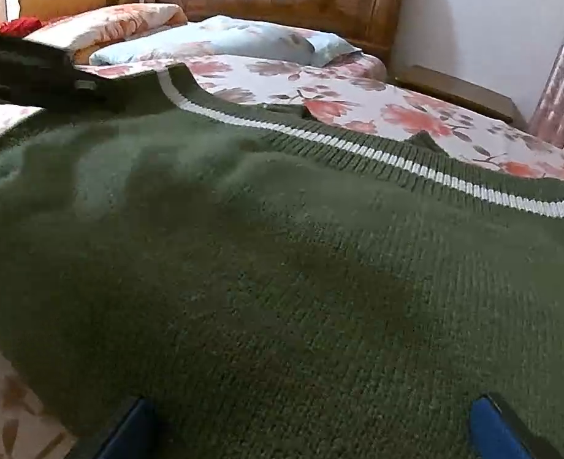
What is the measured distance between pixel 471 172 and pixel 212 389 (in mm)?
198

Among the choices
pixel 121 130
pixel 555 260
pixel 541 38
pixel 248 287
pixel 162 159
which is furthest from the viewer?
pixel 541 38

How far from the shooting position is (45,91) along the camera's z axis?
0.214 metres

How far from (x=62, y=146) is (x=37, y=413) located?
0.560ft

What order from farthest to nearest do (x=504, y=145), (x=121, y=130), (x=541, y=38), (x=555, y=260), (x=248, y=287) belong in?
(x=541, y=38)
(x=504, y=145)
(x=121, y=130)
(x=555, y=260)
(x=248, y=287)

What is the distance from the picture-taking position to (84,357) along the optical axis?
0.115 m

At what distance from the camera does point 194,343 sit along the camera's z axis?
0.114 meters

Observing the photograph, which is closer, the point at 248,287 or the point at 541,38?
the point at 248,287

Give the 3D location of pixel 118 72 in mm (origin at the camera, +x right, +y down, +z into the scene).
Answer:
(-224, -221, 454)

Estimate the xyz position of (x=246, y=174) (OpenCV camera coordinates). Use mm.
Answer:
(-18, -28, 192)

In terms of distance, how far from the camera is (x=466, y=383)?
0.105 m

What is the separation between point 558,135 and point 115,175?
1181mm

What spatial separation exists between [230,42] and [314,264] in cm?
99.1

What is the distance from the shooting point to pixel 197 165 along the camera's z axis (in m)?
0.196

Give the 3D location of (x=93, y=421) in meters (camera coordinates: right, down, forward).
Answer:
(-0.065, 0.061, 0.103)

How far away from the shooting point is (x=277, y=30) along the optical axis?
111.4 centimetres

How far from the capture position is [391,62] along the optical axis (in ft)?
5.218

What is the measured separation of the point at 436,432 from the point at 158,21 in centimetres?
155.2

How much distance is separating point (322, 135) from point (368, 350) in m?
0.165

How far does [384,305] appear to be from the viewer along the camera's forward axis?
0.421ft

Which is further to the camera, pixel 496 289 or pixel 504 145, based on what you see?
pixel 504 145

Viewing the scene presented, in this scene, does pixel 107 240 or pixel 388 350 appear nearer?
pixel 388 350

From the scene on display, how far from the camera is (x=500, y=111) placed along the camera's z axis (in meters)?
1.200
